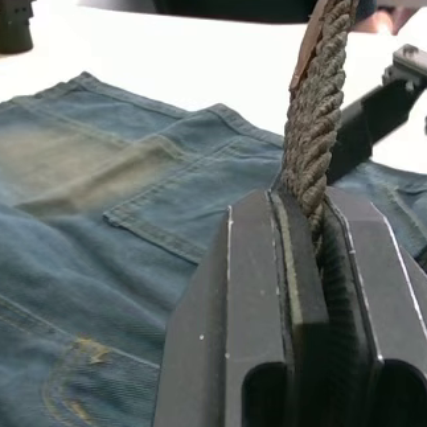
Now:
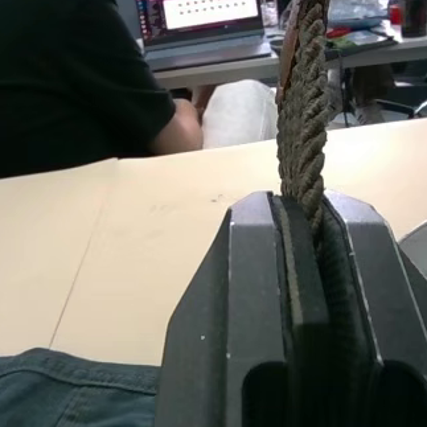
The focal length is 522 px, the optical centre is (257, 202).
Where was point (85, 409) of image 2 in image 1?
[245, 147]
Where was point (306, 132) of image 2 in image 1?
on the gripper
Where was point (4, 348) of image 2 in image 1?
[196, 109]
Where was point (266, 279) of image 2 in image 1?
on the gripper
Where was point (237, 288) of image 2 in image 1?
on the gripper
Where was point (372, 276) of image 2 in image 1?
on the gripper
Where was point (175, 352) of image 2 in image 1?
on the gripper
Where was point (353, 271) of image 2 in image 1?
on the gripper
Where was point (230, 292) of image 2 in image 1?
on the gripper
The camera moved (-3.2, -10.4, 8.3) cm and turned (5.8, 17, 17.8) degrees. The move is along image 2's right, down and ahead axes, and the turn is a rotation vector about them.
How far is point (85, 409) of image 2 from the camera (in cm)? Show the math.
In image 1: (245, 147)
Lens distortion: small
With the camera's turn undone = (245, 147) rotated by (-5.8, -17, -17.8) degrees = (78, 230)
Disparity in y = 230 - 409 = -179 px
Pixels from centre = 230 - 202 = 28 px
Depth = (focal length * move down - pixels from centre * move ahead) / disparity = (522 * (-10.4) - 28 * 8.3) / (-179) = (-5428.8 - 232.4) / (-179) = -5661.2 / (-179) = 31.6 cm
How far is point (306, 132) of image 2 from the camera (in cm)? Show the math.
In image 1: it moves with the camera, so can't triangulate
Depth: about 9.3 cm
